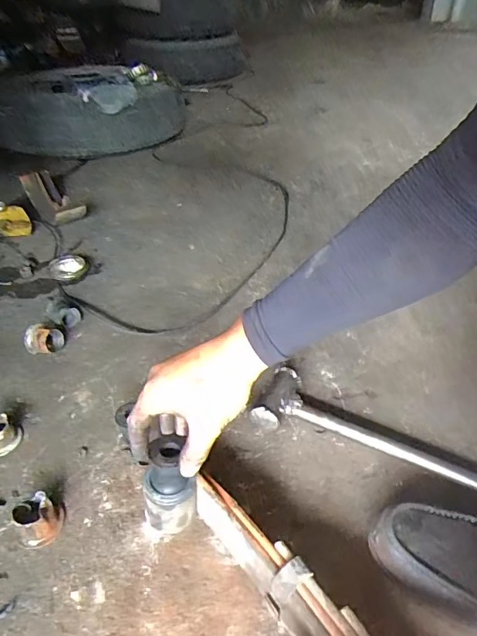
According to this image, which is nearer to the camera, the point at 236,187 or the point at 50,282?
the point at 50,282

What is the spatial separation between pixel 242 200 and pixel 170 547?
1.011m

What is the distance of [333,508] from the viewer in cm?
53.6

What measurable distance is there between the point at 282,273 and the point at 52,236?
1.850 feet

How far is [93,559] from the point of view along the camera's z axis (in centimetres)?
48.9

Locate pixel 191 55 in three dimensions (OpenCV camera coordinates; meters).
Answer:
(-0.256, -1.418, 2.392)

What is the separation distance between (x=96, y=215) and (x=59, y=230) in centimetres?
9.9

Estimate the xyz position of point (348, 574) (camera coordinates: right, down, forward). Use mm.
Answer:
(118, 275, 476)

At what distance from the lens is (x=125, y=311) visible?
85.2 cm

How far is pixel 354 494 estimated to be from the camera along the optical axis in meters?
0.550

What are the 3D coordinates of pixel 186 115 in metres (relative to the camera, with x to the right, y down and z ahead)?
(-0.195, -0.759, 1.660)

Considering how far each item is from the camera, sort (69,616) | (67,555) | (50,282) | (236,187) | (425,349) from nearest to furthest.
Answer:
(69,616)
(67,555)
(425,349)
(50,282)
(236,187)

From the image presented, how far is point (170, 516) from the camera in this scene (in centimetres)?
48.0

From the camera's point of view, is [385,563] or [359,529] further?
[359,529]

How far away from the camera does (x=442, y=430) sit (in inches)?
24.85

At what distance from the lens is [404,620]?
44.2 cm

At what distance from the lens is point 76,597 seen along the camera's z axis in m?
0.458

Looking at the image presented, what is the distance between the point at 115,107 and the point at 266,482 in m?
1.251

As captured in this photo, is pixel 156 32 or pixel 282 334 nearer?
pixel 282 334

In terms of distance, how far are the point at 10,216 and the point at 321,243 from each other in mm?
756

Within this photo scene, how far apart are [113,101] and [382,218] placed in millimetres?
1244

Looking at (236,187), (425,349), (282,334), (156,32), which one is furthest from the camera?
(156,32)

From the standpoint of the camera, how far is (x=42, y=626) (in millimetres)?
437
